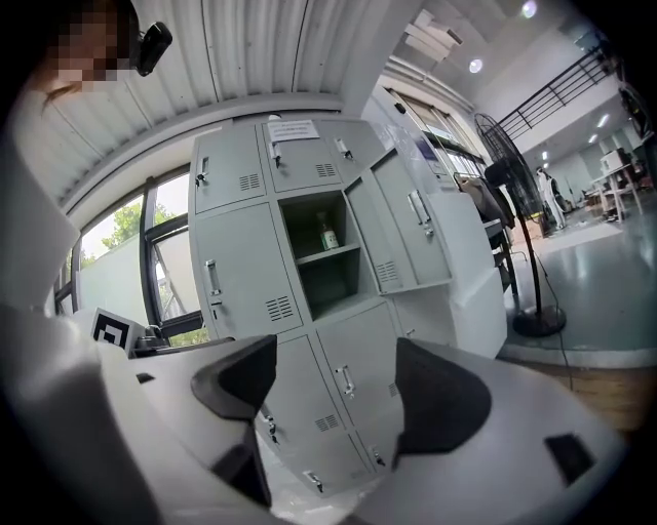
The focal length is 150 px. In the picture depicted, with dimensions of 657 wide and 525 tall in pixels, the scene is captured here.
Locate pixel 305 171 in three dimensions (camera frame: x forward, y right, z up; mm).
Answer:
(541, -99, 347)

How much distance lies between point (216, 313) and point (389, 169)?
2.225ft

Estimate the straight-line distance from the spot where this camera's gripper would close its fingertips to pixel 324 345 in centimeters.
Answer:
39.3

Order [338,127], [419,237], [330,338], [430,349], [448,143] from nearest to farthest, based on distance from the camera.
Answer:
[430,349] < [419,237] < [330,338] < [338,127] < [448,143]

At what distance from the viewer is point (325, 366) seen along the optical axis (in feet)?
1.410

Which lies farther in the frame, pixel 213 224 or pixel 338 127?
pixel 338 127

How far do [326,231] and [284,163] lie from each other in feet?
1.066

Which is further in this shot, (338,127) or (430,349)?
(338,127)

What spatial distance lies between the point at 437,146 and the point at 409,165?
3081 mm

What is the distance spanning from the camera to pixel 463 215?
0.634 metres

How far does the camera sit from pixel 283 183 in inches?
20.15

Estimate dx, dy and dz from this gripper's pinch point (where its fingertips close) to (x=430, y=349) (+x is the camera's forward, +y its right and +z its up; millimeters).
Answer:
(-47, 54, 12)

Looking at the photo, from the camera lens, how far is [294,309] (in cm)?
44.5

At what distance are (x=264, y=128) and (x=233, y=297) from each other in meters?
0.720

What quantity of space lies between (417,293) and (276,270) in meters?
0.515

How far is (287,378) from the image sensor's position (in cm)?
39.7

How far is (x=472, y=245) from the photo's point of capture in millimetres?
610

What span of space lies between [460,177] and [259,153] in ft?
8.106

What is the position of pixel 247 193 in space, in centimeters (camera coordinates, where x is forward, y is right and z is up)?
(47.3, -28.8, 23.8)

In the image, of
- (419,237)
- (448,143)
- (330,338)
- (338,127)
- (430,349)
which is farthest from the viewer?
(448,143)

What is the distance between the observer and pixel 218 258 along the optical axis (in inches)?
16.32

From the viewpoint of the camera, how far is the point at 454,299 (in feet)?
1.847

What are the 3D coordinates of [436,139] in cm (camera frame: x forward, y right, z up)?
(212.0, 198.6, 230.0)

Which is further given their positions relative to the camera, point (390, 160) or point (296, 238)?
point (296, 238)

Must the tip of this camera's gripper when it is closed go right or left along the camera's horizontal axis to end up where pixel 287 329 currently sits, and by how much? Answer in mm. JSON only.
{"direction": "left", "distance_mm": 121}

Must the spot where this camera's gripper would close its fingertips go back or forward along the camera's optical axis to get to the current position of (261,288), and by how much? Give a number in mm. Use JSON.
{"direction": "forward", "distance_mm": 326}

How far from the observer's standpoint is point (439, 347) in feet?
0.199
